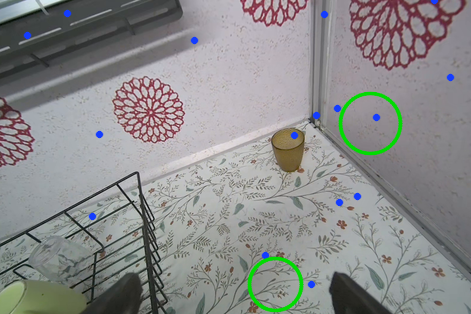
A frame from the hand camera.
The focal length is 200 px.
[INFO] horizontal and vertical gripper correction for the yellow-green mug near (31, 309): 11.3 inches left and 7.9 inches down.
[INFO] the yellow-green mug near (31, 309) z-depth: 11.0 inches.
